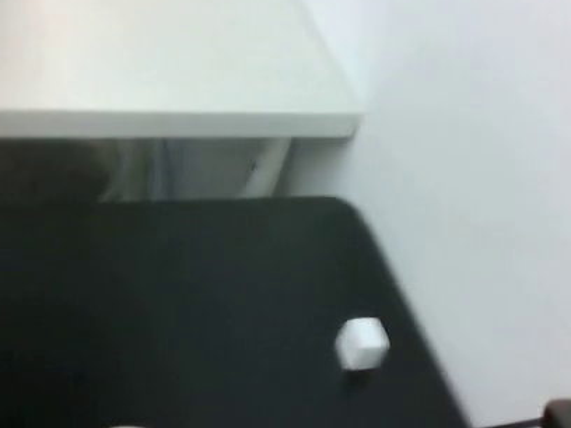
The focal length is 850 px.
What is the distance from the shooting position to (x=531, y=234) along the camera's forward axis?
0.726 m

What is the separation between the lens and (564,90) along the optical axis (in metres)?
0.688

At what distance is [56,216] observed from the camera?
2.596 ft

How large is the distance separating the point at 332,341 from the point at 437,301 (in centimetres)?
13.9

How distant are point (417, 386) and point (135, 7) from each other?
569mm

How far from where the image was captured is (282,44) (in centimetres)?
103.9

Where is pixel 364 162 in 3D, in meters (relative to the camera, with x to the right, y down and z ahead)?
(0.091, -0.059, 0.977)

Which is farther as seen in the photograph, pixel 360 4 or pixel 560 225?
pixel 360 4

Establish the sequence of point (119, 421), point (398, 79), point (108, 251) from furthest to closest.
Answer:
1. point (398, 79)
2. point (108, 251)
3. point (119, 421)

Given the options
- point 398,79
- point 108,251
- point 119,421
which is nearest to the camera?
point 119,421

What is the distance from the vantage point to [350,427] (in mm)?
706

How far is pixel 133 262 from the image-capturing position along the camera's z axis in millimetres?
773

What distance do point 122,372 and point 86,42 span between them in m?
0.423

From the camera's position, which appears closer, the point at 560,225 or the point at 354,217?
the point at 560,225

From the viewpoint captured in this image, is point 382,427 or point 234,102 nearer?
point 382,427

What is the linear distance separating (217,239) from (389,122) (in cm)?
24.4

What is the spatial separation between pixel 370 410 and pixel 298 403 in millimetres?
63

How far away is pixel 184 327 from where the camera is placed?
734 mm

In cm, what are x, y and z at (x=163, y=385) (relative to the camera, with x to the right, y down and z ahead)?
(-10.0, 14.0, 68.9)

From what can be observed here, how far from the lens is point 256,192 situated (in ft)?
3.512

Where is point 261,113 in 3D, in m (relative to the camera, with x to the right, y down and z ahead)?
(-0.027, -0.110, 0.935)

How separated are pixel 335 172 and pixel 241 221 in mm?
230

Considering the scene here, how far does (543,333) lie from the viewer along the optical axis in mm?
714
